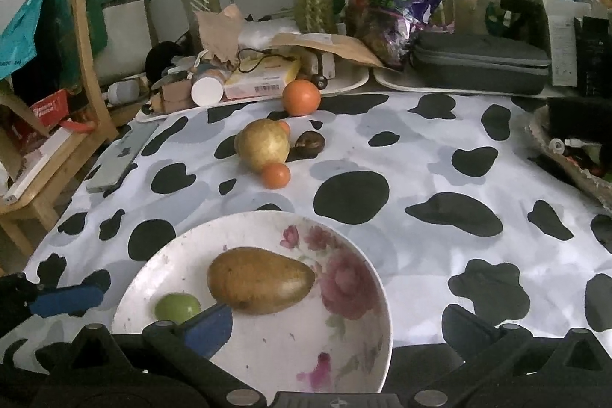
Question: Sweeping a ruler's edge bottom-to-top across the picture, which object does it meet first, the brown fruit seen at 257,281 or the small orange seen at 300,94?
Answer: The brown fruit.

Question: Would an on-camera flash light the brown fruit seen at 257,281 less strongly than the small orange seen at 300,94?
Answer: No.

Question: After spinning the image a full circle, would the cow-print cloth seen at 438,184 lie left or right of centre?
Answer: Right.

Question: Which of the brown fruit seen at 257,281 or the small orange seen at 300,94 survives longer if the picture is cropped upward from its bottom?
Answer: The small orange.

